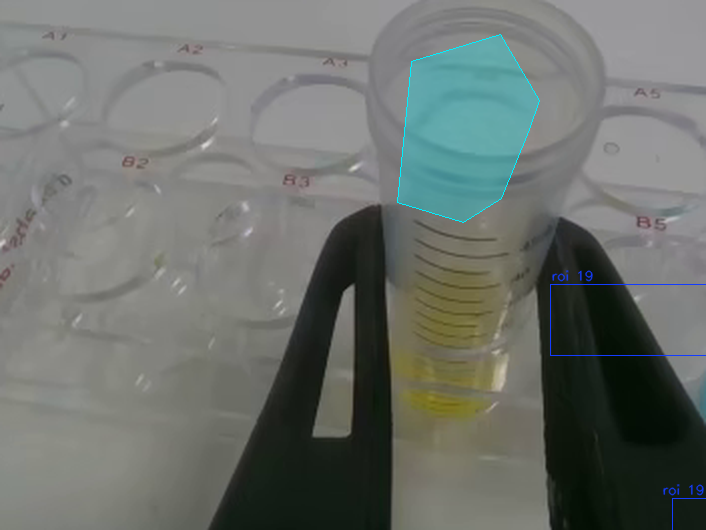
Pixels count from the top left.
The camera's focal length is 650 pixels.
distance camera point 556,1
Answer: Around 26.9cm.
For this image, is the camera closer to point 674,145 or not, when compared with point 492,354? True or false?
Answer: False.
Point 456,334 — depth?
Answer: Around 13.1cm.
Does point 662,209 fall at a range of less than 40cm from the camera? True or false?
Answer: True.
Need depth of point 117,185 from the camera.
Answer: Around 23.6cm.
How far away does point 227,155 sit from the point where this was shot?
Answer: Around 24.0cm.
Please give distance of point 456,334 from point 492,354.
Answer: Around 1.3cm.
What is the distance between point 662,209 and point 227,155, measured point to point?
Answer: Around 15.3cm.
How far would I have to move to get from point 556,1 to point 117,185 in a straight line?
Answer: Around 19.1cm.
